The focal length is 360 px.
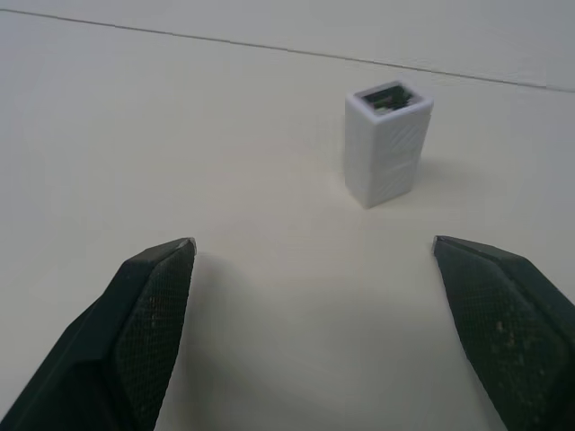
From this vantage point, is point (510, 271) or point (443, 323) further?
point (443, 323)

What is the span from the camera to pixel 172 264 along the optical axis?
0.271 feet

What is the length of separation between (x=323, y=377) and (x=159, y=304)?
4.3cm

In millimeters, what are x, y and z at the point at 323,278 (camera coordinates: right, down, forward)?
(10, 18, 101)

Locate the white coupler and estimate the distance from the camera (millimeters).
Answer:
(386, 145), 96 millimeters

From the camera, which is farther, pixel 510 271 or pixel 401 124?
pixel 401 124

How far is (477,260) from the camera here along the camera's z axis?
7.9cm

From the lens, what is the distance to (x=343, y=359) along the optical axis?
8.8 centimetres

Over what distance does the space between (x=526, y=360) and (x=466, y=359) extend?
2.8cm

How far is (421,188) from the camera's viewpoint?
11.7 centimetres

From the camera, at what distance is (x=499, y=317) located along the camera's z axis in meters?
0.07

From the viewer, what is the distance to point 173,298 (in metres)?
0.08

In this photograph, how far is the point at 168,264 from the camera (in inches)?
3.15

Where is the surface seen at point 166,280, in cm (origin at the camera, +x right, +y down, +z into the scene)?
(-2.7, 1.4, 7.8)

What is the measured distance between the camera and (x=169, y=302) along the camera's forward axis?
0.08 metres

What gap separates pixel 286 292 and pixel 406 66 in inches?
4.64

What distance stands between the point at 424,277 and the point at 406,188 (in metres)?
0.03
